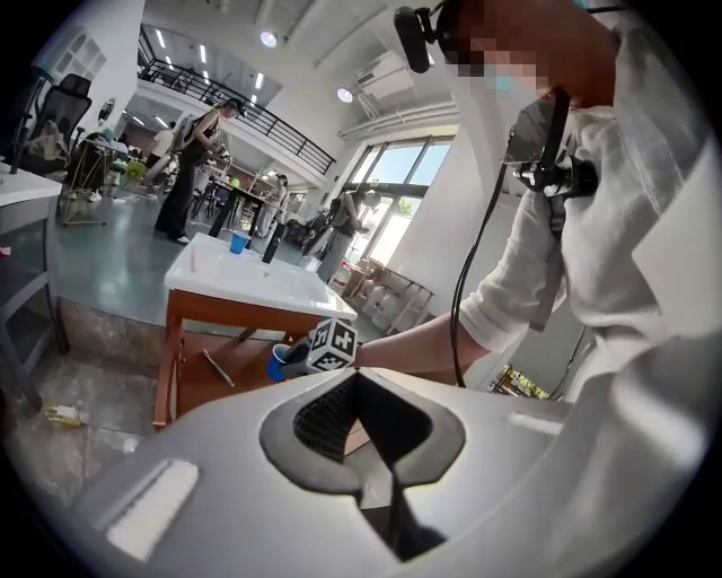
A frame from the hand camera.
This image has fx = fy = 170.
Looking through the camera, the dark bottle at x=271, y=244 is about 2.2 ft away.
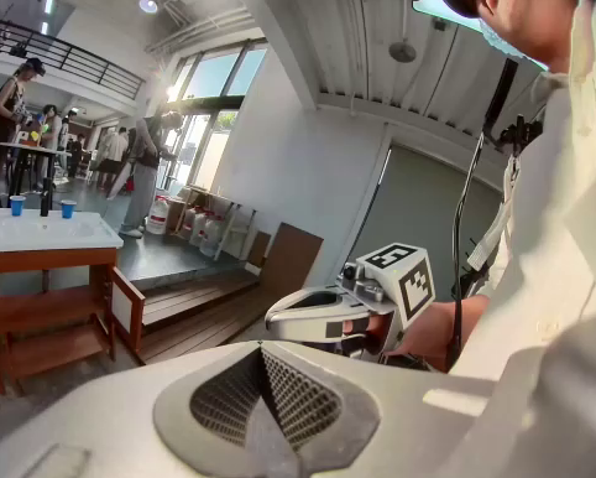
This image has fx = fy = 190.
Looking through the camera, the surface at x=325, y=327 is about 0.6 ft away.
